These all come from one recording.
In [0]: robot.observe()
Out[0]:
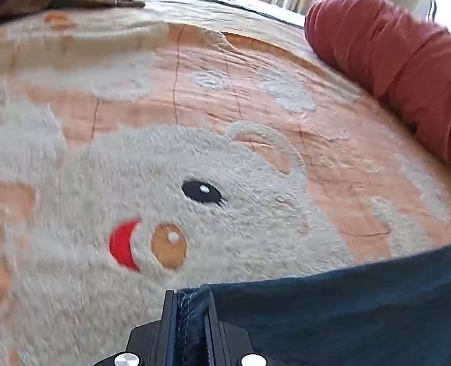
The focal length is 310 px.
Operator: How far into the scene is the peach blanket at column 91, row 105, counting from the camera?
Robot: 11.5 in.
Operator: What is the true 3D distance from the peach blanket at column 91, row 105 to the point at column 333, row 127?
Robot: 13.1 in.
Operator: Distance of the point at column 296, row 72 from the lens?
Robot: 22.5 in.
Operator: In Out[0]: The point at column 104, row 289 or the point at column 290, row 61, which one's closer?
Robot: The point at column 104, row 289.
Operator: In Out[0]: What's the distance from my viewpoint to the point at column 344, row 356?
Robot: 6.1 in.
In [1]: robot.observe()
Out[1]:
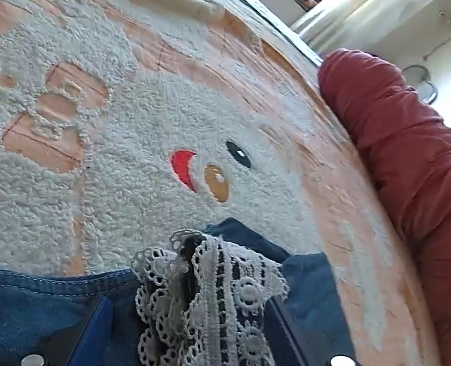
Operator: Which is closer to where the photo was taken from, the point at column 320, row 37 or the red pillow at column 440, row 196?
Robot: The red pillow at column 440, row 196.
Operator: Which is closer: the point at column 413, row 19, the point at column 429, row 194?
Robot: The point at column 429, row 194.
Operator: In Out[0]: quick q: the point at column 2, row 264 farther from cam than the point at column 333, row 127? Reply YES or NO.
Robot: NO.
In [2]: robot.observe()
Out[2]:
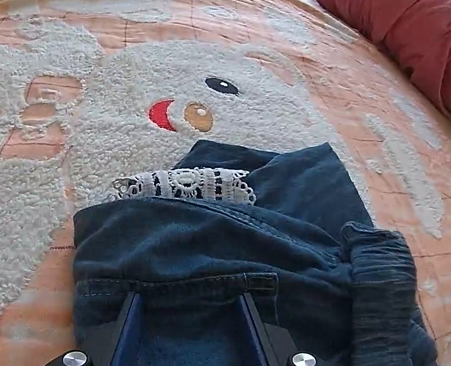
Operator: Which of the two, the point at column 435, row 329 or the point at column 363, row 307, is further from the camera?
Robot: The point at column 435, row 329.
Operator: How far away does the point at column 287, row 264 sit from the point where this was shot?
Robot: 5.0 in.
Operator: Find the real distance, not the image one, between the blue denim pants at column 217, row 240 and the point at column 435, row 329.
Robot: 8.0 in.
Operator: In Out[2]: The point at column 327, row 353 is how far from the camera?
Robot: 4.3 in.
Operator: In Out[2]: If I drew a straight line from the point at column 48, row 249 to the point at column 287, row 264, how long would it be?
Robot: 4.6 in.
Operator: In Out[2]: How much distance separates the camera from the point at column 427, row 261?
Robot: 9.3 in.
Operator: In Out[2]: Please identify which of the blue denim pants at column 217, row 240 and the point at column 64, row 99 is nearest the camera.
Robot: The blue denim pants at column 217, row 240.
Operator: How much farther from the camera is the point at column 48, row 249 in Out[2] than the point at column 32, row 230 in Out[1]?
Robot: 1.0 in.
